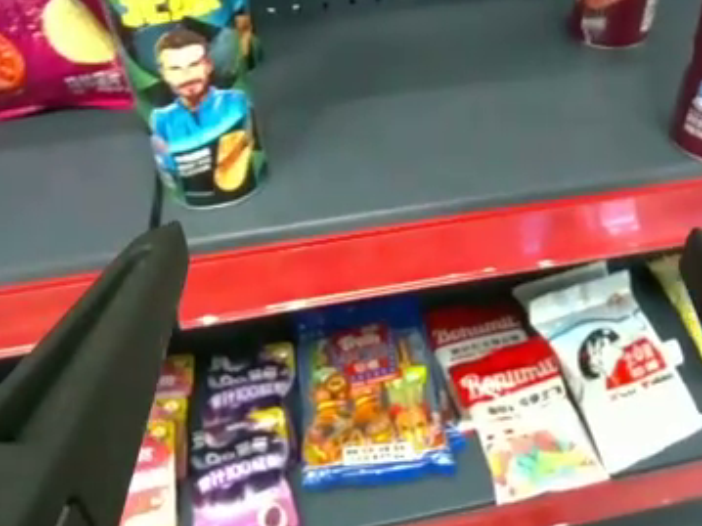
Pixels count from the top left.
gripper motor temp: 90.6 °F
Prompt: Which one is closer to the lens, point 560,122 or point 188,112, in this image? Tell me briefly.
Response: Point 188,112 is closer.

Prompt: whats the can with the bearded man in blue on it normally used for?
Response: holding chips or similar snacks

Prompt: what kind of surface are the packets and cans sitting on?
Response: dark grey store shelves with red edges

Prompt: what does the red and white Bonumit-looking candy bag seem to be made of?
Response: It looks like thin, flexible plastic film.

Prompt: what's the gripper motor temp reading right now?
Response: The gripper motor is reading 90.6 °F.

